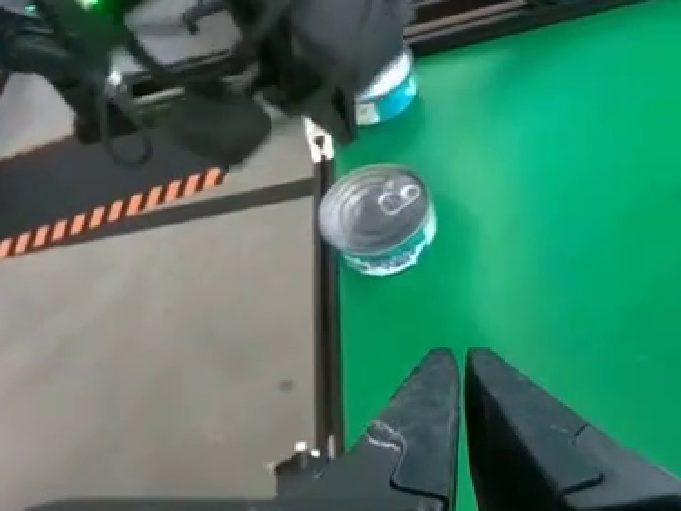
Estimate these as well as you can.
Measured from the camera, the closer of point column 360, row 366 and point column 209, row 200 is point column 360, row 366.
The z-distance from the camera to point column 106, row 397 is 1530 millimetres.
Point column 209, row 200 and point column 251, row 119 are 1513 millimetres apart.
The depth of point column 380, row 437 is 70 millimetres.
